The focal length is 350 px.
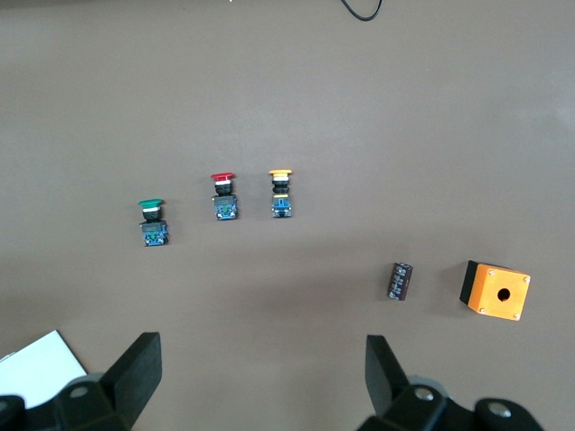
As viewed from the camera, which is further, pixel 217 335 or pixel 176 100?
pixel 217 335

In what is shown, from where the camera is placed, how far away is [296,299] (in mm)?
635

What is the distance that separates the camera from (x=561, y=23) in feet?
1.907

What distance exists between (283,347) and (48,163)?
534 mm

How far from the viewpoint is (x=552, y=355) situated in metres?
0.639

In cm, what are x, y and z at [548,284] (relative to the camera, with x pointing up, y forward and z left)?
(-12.5, 62.6, -47.4)

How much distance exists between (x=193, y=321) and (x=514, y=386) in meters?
0.613

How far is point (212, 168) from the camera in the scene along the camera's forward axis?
61.3 centimetres

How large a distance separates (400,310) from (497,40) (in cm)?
49.6

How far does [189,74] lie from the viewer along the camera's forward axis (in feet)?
1.960

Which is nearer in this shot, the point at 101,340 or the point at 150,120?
the point at 150,120

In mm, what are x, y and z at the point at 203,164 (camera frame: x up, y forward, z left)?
(88, 613, 146)

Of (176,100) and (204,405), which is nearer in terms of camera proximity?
(176,100)

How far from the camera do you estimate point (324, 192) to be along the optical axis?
0.615 meters

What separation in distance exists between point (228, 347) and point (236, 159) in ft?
1.129

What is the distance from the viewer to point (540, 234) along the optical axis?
2.025ft

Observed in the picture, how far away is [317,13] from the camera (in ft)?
1.917

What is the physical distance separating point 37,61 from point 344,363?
29.94 inches

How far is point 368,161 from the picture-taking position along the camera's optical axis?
608mm

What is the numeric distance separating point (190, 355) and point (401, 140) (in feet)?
1.791

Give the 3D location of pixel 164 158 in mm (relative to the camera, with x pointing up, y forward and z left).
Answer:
(100, 612, 216)
